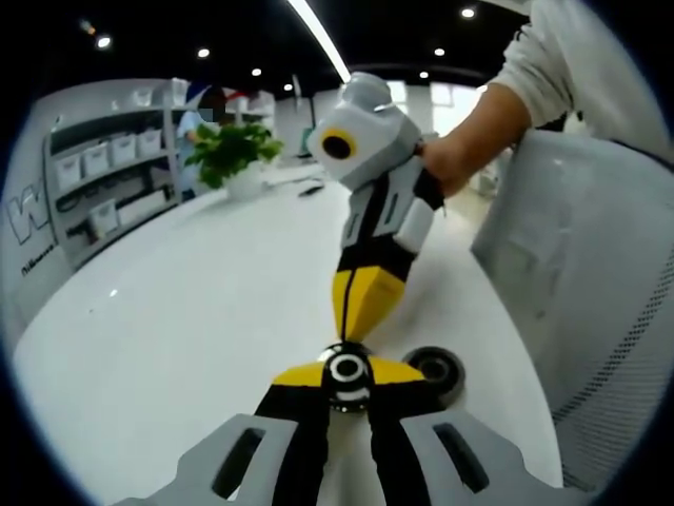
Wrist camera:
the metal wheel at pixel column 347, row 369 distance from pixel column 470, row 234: 293 millimeters
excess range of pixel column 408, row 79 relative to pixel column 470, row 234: 3398 millimeters
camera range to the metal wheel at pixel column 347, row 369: 119 millimeters
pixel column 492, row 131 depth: 182 millimeters
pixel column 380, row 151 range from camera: 147 millimeters
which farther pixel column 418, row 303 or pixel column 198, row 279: Pixel column 198, row 279
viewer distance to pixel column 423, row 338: 156 millimeters
